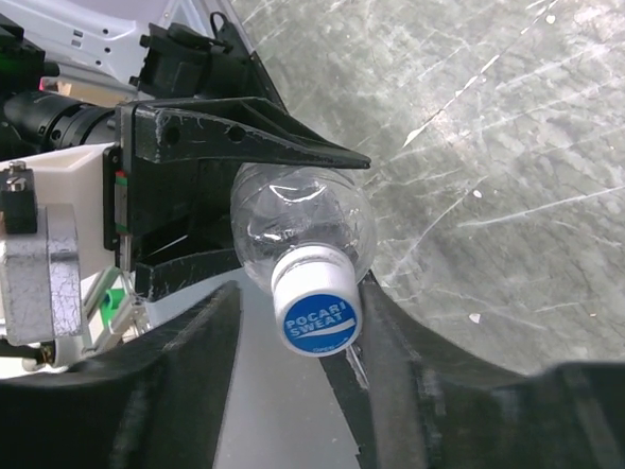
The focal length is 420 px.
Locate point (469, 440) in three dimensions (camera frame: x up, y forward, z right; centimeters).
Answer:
(-2.4, 4.8, 1.8)

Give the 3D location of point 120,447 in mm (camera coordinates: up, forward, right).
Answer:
(-31, 61, -28)

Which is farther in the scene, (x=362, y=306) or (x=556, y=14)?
(x=556, y=14)

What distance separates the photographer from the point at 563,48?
1.018 feet

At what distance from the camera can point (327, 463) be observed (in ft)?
1.544

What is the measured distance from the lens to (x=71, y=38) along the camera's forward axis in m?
0.436

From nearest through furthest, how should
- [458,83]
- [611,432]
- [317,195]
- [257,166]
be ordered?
[611,432] < [317,195] < [257,166] < [458,83]

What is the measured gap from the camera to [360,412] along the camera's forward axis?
0.437m

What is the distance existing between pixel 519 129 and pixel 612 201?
0.087 meters

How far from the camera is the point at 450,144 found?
374 millimetres

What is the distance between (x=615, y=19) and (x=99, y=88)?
730mm

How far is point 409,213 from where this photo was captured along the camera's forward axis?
403 mm

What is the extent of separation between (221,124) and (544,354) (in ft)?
0.958

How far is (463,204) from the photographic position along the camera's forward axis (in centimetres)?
36.5

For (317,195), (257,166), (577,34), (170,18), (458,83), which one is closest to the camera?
(317,195)

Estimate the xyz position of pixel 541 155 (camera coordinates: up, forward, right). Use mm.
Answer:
(61, 320, 178)

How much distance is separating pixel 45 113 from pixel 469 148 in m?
0.313

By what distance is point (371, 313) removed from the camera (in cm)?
11.2

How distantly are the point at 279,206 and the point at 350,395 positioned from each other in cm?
32.3

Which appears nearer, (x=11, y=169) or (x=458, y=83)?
(x=11, y=169)

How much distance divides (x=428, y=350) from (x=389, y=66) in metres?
0.392

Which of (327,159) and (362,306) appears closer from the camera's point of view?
(362,306)

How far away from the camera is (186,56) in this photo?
0.486 meters
